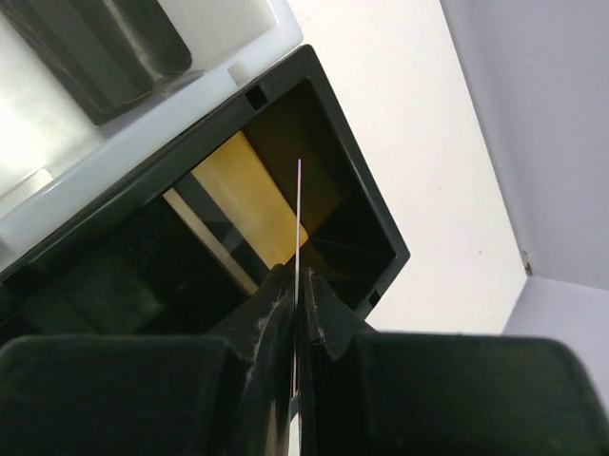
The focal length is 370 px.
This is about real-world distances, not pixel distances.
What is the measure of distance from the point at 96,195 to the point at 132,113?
0.159ft

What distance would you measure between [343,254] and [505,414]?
0.193 meters

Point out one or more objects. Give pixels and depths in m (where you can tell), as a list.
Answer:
- yellow card (256, 204): 0.216 m
- thin card (298, 215)

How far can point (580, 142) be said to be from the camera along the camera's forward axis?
1.232ft

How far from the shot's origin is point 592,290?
500 mm

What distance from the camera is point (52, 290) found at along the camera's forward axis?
0.532ft

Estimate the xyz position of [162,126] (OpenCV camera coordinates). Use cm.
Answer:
(-4.4, -3.1, 11.8)

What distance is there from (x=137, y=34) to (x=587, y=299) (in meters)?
0.592

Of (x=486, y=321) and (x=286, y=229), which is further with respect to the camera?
(x=486, y=321)

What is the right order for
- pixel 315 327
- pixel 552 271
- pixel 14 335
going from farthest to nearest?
pixel 552 271 > pixel 14 335 > pixel 315 327

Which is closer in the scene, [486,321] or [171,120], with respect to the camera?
[171,120]

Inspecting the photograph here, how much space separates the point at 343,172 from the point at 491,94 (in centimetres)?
31.5

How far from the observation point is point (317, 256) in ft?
0.766

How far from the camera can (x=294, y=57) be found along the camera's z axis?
13.9 cm

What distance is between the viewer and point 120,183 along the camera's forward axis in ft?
0.376

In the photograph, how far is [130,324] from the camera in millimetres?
185

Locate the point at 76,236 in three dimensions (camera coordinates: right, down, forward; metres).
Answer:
(-0.066, 0.003, 0.109)

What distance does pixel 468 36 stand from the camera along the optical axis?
14.53 inches
